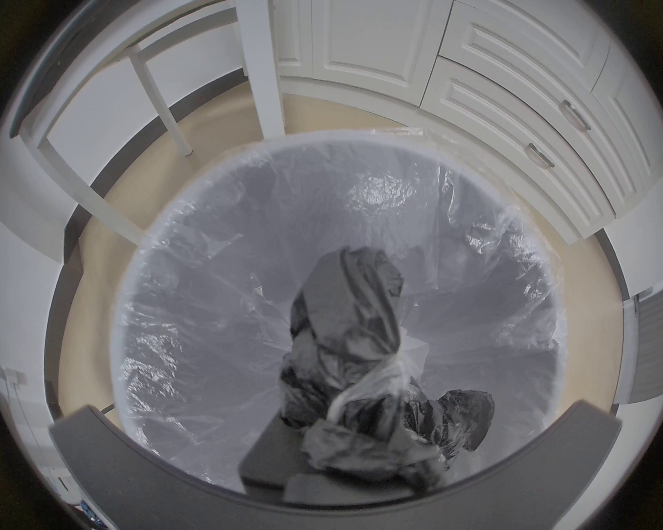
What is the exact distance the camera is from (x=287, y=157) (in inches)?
3.30

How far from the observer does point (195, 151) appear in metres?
0.441

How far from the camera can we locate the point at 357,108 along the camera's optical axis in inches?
20.78

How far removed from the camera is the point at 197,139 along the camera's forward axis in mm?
470

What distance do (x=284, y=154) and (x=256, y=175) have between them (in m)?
0.018

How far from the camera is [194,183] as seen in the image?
0.069 metres

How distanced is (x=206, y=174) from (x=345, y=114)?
2.171 ft

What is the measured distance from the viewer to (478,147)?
1.334 ft

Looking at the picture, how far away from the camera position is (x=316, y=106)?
530 mm

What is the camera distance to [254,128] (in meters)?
0.474

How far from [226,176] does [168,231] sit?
3.9 centimetres

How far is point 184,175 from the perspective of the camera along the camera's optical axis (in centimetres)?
40.0

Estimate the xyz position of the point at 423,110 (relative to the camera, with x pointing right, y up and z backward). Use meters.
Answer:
(0.295, 0.491, -0.418)

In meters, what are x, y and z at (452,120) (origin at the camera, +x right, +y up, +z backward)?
(0.372, 0.443, -0.388)

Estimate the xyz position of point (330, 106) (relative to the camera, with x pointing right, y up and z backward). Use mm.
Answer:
(-3, 588, -529)

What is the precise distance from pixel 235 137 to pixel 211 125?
20.9 cm
